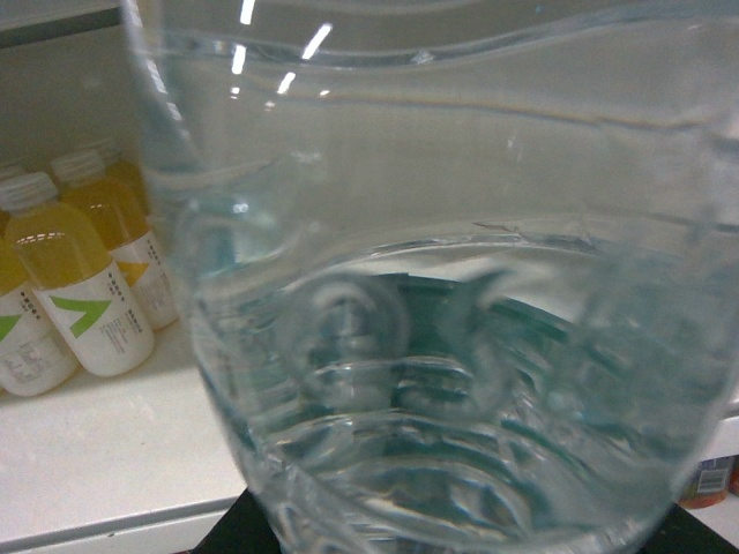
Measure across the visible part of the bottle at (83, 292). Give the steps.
Real size: about 17.9 cm
Endpoints: (14, 178), (130, 368)
Size in the image = sqrt((130 - 14)^2 + (368 - 178)^2) = 223 px
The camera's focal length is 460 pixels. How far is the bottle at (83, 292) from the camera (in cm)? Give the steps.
Distance from the camera = focal length * real size / size in the image = 460 * 17.9 / 223 = 36.9 cm
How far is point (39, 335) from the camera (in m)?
0.399
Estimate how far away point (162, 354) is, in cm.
44.4
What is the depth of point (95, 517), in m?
0.303
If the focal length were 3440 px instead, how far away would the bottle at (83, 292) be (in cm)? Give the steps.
Distance from the camera = focal length * real size / size in the image = 3440 * 17.9 / 223 = 276.1 cm
